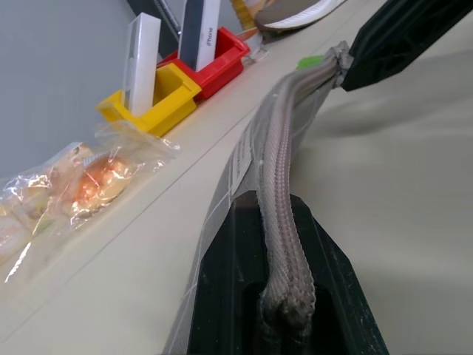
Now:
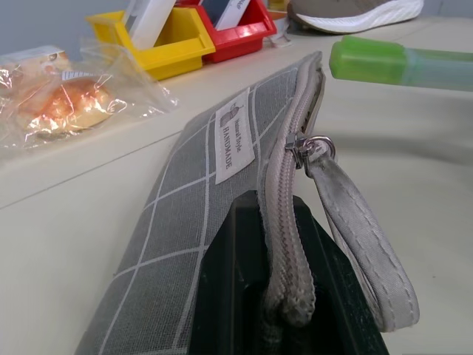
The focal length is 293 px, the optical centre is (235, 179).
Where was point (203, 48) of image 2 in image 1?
[190, 91]
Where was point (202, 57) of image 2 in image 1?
[193, 99]
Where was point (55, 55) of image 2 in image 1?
[77, 148]
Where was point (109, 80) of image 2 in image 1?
[119, 151]
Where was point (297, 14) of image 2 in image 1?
[265, 25]
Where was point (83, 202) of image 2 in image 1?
[120, 257]
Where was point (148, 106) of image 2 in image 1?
[157, 160]
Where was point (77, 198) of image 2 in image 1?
[116, 255]
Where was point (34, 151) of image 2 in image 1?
[81, 229]
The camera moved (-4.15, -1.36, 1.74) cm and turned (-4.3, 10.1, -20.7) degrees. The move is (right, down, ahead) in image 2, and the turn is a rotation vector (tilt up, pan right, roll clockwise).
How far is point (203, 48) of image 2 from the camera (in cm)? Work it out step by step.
In image 1: (190, 91)
Lens distortion: small
With the camera's turn undone = (190, 91) rotated by (4.3, -10.1, 20.7) degrees = (175, 43)
Shift in x = 175 - 203 = -28 px
Pixels from centre = 175 - 235 = -60 px
Depth = (focal length * move right - pixels from centre * move ahead) / shift = (293 * (-4.15) - (-60) * 1.74) / (-28) = (-1215.95 - (-104.4)) / (-28) = -1111.55 / (-28) = 39.7 cm
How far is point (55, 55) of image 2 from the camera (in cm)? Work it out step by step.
In image 1: (77, 148)
Lens distortion: small
With the camera's turn undone = (77, 148) rotated by (4.3, -10.1, 20.7) degrees = (29, 49)
Shift in x = 29 - 55 = -26 px
Pixels from centre = 29 - 235 = -206 px
Depth = (focal length * move right - pixels from centre * move ahead) / shift = (293 * (-4.15) - (-206) * 1.74) / (-26) = (-1215.95 - (-358.44)) / (-26) = -857.51 / (-26) = 33.0 cm
